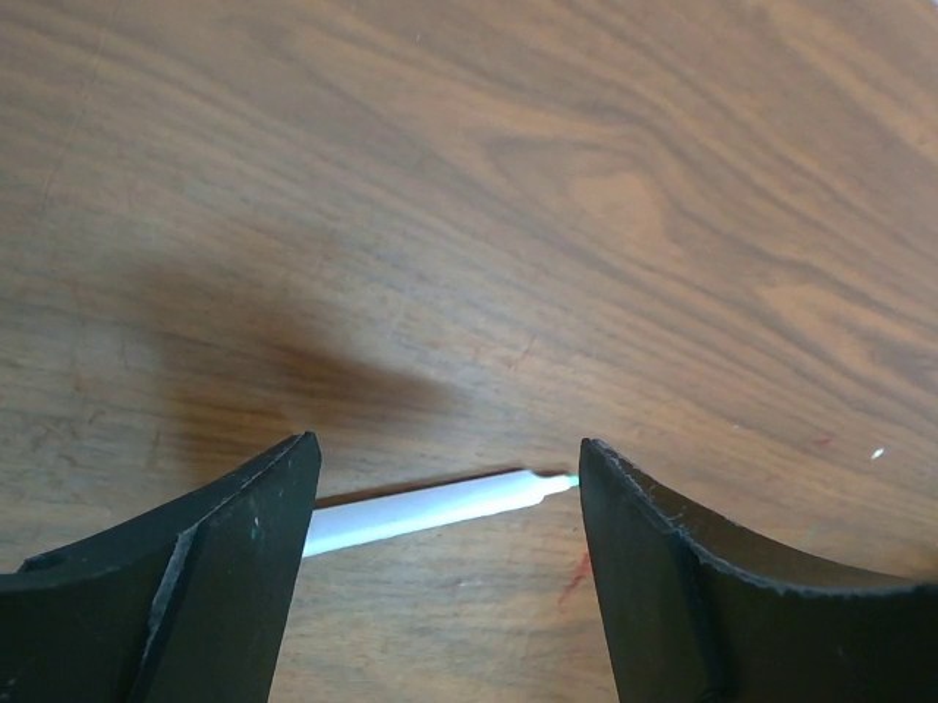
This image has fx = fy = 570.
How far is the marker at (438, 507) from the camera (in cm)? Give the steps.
Actual span ≈ 1.3 cm
Endpoints: (434, 487), (443, 524)
Apparent span = sqrt((443 - 434)^2 + (524 - 487)^2) = 38 px
Distance from the camera = focal length * actual span / apparent span = 570 * 1.3 / 38 = 19.5 cm
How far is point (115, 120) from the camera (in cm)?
14.5
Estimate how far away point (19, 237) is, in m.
0.140
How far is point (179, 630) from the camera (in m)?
0.078
